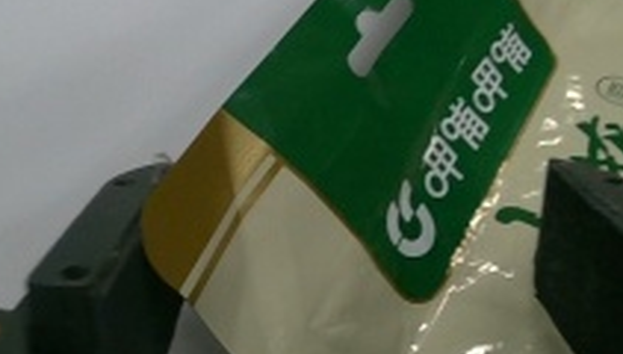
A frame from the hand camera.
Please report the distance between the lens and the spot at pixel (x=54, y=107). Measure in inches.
About 5.3 inches.
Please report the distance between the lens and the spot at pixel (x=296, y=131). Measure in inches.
About 4.0 inches.
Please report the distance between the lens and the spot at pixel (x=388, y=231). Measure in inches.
About 4.4 inches.
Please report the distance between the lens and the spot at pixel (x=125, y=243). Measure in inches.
About 3.0 inches.
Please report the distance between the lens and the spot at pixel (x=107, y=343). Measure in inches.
About 2.7 inches.
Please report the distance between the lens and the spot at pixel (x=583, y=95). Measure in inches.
About 5.7 inches.
